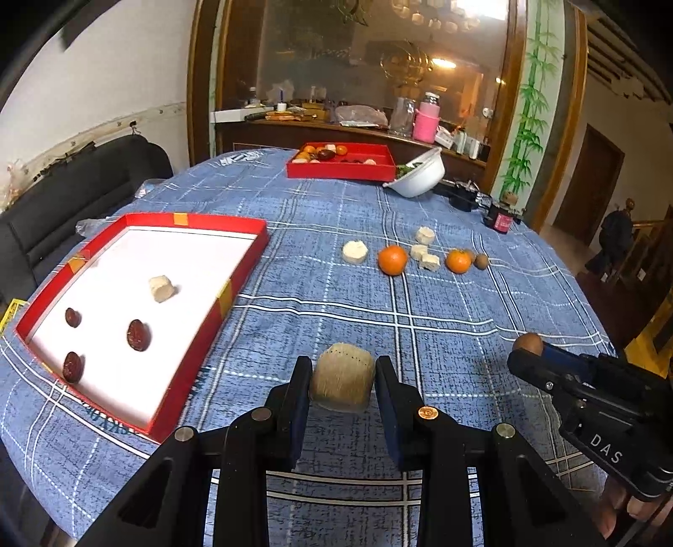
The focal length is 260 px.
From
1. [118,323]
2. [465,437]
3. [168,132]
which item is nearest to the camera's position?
[465,437]

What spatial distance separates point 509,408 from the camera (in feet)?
0.559

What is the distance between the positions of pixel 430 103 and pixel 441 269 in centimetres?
69.4

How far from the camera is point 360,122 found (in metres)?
0.795

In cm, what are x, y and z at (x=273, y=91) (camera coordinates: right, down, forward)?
(-30.5, -97.4, 90.4)

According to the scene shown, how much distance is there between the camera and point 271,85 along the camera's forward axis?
917mm

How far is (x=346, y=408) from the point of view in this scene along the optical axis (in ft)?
0.323

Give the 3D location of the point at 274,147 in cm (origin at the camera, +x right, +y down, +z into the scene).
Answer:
(-25.9, -61.2, 89.8)

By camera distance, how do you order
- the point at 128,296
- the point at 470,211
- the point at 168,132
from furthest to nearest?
the point at 168,132
the point at 470,211
the point at 128,296

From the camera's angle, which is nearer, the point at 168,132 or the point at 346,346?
the point at 346,346

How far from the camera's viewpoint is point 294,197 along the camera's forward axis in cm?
42.0

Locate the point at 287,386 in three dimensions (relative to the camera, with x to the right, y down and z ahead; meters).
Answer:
(-0.019, 0.033, 0.094)

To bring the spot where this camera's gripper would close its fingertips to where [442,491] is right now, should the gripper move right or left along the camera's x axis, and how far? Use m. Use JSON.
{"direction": "right", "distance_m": 0.025}

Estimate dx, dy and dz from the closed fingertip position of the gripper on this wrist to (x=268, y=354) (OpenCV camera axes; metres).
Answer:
(-0.054, 0.008, 0.064)

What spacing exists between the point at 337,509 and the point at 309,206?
38.7 cm

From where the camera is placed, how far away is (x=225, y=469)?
5.1cm

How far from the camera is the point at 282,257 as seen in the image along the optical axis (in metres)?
0.290

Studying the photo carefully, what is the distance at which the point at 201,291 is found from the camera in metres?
0.228

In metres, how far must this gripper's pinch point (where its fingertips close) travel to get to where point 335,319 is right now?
0.099

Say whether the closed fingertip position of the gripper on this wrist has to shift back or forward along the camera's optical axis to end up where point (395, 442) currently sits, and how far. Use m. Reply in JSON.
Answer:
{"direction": "back", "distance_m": 0.061}

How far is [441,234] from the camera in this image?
1.261 feet

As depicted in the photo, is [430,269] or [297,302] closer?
[297,302]

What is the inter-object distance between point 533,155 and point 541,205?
0.708 feet

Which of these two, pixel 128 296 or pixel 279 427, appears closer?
pixel 279 427

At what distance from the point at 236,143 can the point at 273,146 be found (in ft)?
0.765

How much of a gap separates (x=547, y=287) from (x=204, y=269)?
0.487 m

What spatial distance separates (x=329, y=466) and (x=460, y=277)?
0.266 m
